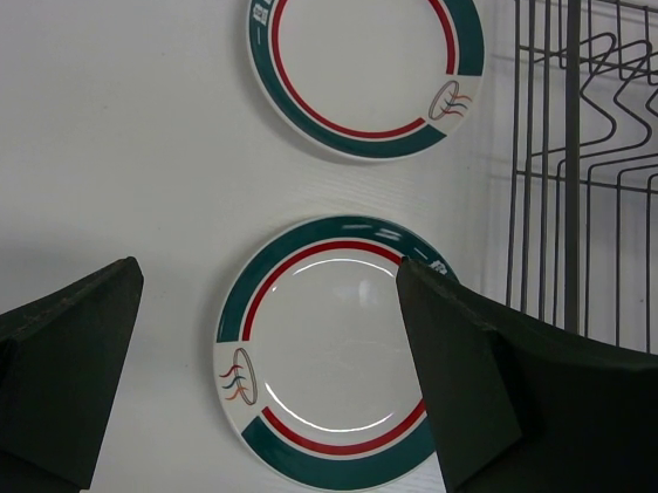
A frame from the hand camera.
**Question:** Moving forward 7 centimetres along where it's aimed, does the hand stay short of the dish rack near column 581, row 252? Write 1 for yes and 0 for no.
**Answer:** 1

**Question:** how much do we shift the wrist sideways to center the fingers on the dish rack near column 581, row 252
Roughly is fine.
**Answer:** I'd say 26 centimetres right.

